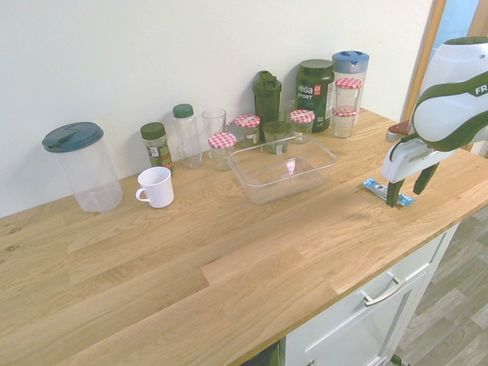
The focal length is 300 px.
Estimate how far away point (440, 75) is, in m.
0.500
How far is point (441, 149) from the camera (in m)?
0.457
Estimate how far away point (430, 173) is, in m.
0.669
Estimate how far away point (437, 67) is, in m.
0.503
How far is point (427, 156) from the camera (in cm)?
60.4
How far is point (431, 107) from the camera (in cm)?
43.4
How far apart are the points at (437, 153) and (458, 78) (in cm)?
17.7
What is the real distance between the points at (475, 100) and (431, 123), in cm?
6.0
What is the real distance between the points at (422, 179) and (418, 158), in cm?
12.3
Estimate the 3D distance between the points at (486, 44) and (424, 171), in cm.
29.3
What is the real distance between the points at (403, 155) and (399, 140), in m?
0.030
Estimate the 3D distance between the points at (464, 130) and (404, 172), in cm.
19.6
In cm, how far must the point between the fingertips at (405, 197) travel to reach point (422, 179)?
5.6
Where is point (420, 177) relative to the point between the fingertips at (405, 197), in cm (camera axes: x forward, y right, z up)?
-0.9, 3.1, 4.8
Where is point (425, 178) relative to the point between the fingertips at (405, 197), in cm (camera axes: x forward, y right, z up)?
-2.0, 3.6, 4.5
